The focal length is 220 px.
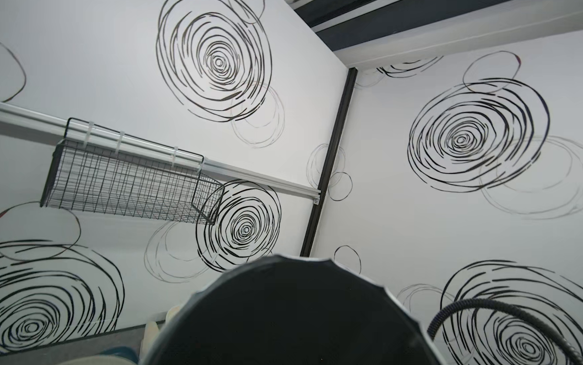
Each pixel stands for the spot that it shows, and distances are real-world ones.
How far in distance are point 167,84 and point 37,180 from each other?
31.4 cm

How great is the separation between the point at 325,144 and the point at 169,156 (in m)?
0.61

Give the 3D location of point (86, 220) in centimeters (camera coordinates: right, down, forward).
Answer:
(-45.9, 7.8, 50.7)

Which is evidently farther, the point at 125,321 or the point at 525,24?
the point at 525,24

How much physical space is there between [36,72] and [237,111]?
0.40 m

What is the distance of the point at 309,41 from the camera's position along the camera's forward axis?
0.81 m

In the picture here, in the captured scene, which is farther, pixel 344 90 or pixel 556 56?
pixel 344 90

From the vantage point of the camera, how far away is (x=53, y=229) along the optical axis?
47.5 centimetres

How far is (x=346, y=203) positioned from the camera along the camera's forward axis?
2.911 ft

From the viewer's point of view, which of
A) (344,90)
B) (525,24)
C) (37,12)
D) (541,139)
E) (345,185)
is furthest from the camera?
(525,24)

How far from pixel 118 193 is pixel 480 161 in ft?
3.05

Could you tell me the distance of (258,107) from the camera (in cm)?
71.7

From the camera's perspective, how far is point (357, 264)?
0.81 meters

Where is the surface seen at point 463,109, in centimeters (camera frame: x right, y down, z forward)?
(51.3, -20.5, 65.8)

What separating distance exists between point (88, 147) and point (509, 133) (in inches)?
39.00

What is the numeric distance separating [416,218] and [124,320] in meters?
0.86

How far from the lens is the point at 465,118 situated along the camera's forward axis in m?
0.65

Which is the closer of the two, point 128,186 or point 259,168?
point 128,186

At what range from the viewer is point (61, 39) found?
0.43 m

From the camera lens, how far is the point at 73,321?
0.51 metres

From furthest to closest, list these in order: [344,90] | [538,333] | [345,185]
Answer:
[344,90] → [345,185] → [538,333]

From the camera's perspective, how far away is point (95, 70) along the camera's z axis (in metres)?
0.47

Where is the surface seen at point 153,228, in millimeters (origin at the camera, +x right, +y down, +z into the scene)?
(-364, 113, 597)
